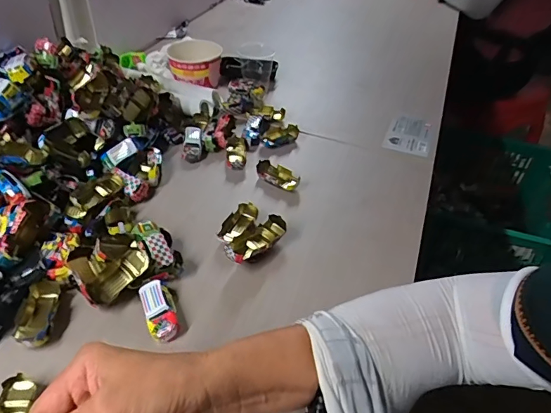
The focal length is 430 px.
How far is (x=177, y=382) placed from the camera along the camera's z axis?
271 mm

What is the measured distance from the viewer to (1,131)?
51.3 centimetres

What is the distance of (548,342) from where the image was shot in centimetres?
27.1

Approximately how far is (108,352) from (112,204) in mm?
256

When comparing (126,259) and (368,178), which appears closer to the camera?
(126,259)

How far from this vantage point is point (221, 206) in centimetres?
54.6

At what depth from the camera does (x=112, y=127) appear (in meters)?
0.562

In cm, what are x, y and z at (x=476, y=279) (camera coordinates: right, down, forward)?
(16.8, 6.1, 36.0)

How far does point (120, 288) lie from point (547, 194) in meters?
1.032

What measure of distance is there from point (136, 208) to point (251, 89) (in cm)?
28.8

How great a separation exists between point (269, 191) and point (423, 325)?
11.10 inches

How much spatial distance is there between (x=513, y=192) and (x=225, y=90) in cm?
86.5

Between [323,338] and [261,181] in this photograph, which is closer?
[323,338]

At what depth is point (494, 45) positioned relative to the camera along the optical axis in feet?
3.079

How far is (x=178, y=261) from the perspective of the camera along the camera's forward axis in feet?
1.485

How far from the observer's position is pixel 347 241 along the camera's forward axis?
20.71 inches

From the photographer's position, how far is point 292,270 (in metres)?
0.488

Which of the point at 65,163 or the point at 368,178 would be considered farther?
the point at 368,178

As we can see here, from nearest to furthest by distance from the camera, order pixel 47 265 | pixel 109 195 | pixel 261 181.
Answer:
pixel 47 265, pixel 109 195, pixel 261 181

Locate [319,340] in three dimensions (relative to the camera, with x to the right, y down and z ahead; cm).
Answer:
(3.2, 9.8, 31.7)

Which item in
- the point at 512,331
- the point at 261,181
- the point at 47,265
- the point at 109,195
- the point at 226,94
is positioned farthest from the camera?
the point at 226,94

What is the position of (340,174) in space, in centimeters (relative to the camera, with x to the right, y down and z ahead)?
(9.0, -4.4, 59.5)

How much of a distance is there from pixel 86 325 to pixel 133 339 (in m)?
0.050
